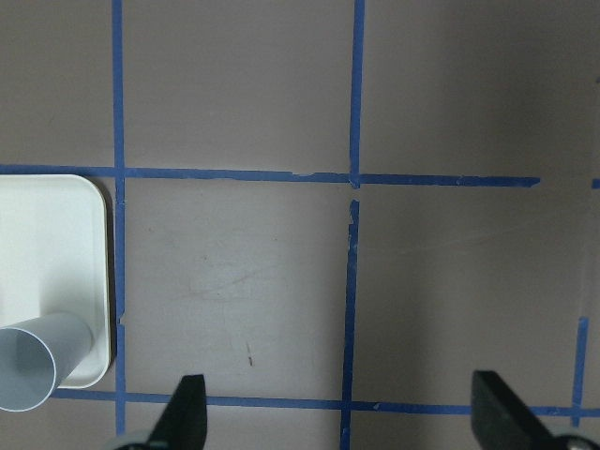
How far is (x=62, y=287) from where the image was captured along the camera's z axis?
17.84 inches

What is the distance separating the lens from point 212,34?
429mm

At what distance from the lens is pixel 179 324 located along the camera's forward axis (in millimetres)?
457

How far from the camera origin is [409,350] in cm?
45.4

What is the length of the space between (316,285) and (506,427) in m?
0.33

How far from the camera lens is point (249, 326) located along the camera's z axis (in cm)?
45.6

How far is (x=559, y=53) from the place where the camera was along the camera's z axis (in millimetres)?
424

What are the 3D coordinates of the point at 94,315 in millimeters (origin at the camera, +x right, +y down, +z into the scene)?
(-218, 93, 455)

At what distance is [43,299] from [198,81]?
0.28 m

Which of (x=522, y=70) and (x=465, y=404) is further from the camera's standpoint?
(x=465, y=404)

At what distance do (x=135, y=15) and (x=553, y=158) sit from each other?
0.44 metres

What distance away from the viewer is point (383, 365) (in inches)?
17.95

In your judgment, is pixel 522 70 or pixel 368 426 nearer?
pixel 522 70

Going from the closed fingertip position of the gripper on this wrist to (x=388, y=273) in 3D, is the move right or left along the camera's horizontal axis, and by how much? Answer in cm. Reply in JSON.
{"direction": "right", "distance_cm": 7.6}

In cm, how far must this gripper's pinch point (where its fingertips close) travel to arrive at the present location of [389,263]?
29.7

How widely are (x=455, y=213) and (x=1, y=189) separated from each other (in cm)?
46.5

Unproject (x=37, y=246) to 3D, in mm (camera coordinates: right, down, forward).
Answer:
(-274, 20, 450)

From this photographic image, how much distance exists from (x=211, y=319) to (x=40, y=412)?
216 millimetres

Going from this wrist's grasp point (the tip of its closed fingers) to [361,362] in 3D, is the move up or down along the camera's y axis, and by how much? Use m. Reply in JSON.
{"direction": "down", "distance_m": 0.085}

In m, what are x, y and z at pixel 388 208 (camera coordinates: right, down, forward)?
(0.087, -0.018, 0.441)

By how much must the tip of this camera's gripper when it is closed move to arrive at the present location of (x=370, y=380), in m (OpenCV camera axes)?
(0.059, 0.104, 0.298)

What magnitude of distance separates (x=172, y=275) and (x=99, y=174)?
12.6cm

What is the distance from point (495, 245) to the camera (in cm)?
44.2

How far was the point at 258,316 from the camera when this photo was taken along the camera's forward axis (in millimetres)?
454
